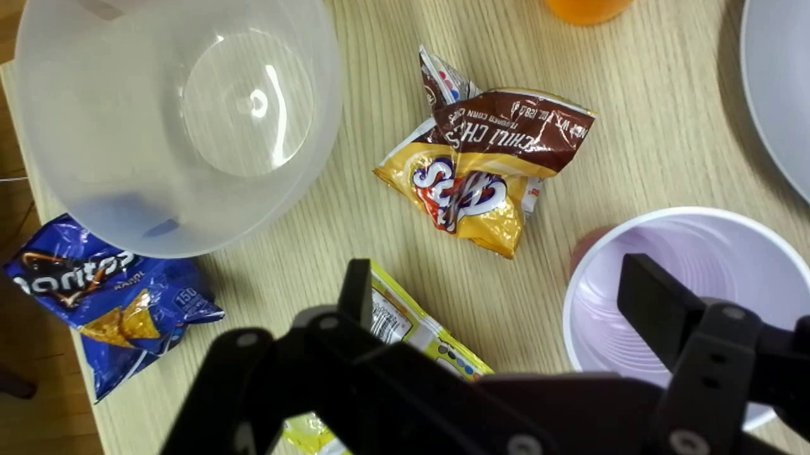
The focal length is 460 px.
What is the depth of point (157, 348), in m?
0.325
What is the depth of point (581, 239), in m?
0.301
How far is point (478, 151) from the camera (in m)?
0.249
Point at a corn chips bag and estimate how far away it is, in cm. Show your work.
Position in the image: (486, 161)
Opposite edges: (448, 232), (505, 89)
Span in the image = √((505 − 448)² + (232 − 89)²) = 154 px
Real span ≈ 9.0 cm
Depth = focal length × real span ÷ span in the image = 460 × 9.0 ÷ 154 = 26.9 cm
